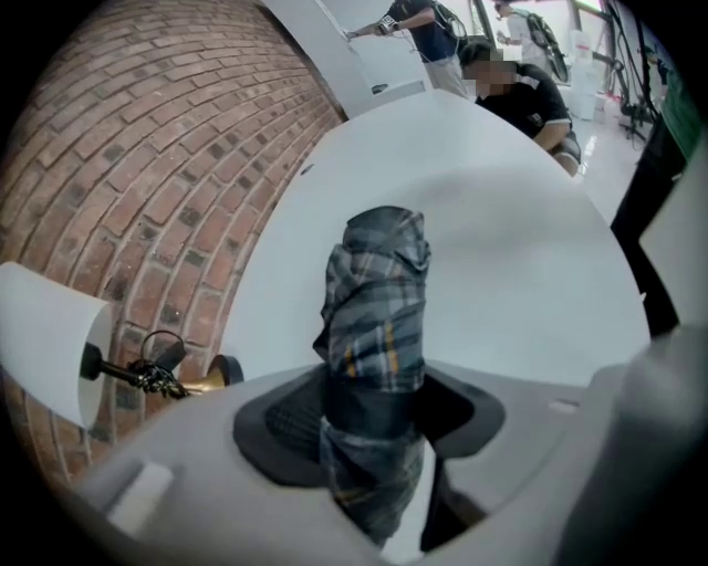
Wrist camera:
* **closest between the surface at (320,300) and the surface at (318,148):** the surface at (320,300)
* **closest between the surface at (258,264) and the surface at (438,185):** the surface at (438,185)
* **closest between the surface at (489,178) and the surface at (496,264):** the surface at (496,264)
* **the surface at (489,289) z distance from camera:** 11.9 centimeters
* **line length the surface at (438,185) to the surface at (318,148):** 62.9 centimeters
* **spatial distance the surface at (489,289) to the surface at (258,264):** 38.7 centimeters
